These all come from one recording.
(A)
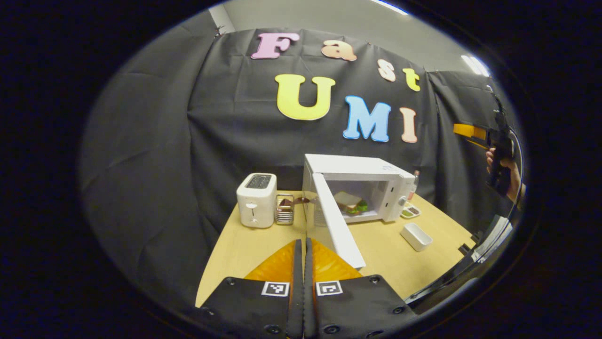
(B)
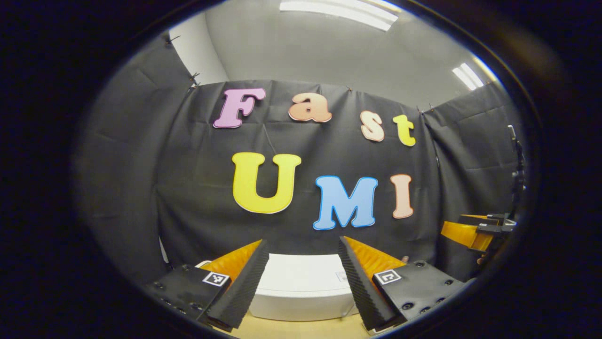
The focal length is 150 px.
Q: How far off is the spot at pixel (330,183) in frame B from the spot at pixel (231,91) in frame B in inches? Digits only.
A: 38.0
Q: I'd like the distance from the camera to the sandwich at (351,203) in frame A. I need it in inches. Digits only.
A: 24.9
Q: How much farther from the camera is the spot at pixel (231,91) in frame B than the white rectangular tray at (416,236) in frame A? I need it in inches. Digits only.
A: 16.4
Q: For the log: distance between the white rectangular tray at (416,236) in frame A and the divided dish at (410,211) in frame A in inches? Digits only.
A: 11.5
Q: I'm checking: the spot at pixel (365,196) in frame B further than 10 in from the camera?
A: Yes
